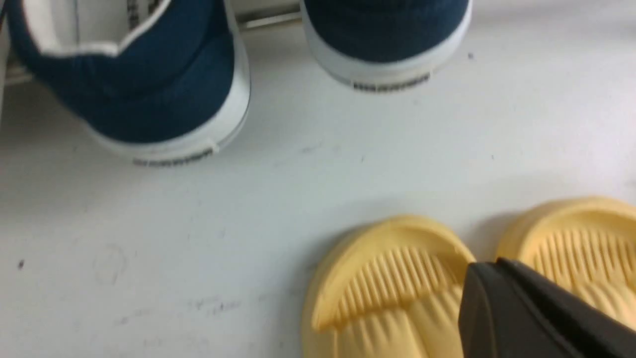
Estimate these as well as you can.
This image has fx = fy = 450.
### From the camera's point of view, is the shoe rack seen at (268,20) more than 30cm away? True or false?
false

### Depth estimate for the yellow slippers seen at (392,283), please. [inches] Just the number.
9.2

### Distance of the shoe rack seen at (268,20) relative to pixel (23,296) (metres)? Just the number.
0.205

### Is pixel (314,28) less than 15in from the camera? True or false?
true

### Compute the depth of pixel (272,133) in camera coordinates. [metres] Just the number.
0.272

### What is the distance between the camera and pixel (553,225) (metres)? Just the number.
0.221

